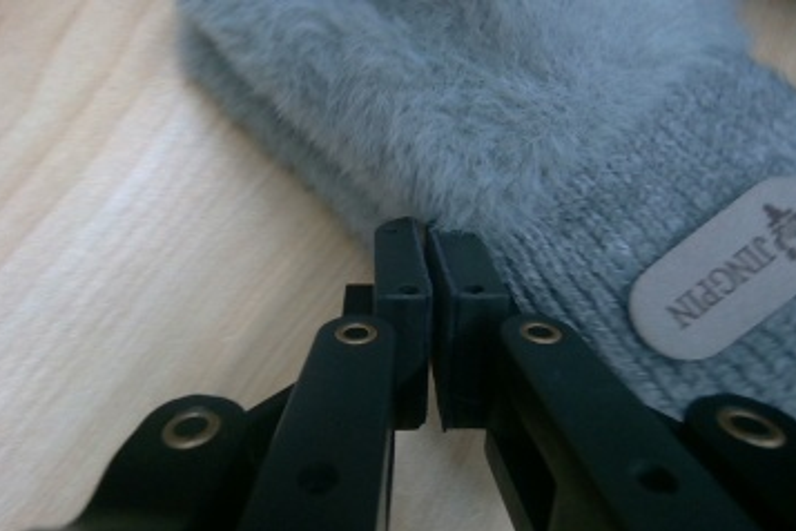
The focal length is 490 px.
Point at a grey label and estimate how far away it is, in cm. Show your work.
Pixel: (741, 268)
Endpoints: (708, 221), (775, 311)
Apparent span = √((775 − 708)² + (311 − 221)²) = 112 px
Actual span ≈ 2.2 cm
Distance = focal length × actual span ÷ apparent span = 490 × 2.2 ÷ 112 = 9.6 cm
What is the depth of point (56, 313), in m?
0.12
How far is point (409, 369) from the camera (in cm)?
8.5
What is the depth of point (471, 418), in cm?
8.8
